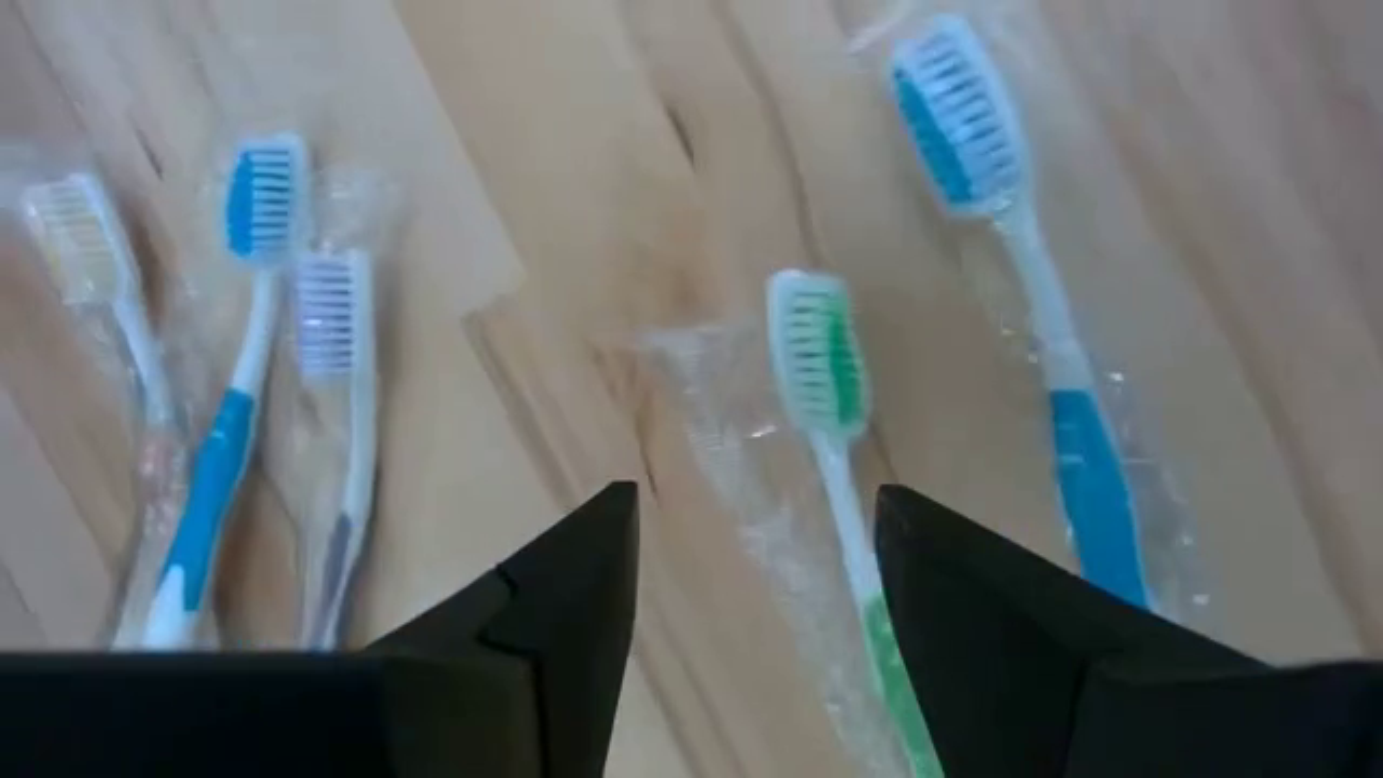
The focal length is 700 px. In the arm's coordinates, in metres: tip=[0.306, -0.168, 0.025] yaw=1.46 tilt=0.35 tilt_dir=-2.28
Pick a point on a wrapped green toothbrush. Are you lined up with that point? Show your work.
Wrapped green toothbrush: pixel (822, 411)
Spot straight below the gripper: (794, 454)
Offset right in the image: about 0.006 m
Offset up in the image: about 0.011 m
Image right, in the arm's axes = (cos(yaw), sin(yaw)) = (cos(1.46), sin(1.46)) = (0.111, 0.994)
Image up, in the arm's axes = (-sin(yaw), cos(yaw)) = (-0.994, 0.111)
Move = offset right * image right + offset up * image up = 0.006 * (0.111, 0.994) + 0.011 * (-0.994, 0.111) = (-0.010, 0.007) m
New position = tip + move = (0.306, -0.168) + (-0.010, 0.007) = (0.296, -0.161) m
Distance to move = sqrt((-0.010)^2 + 0.007^2) = 0.012 m
Lined up (within 0.02 m)? 0.012 < 0.02, so yes
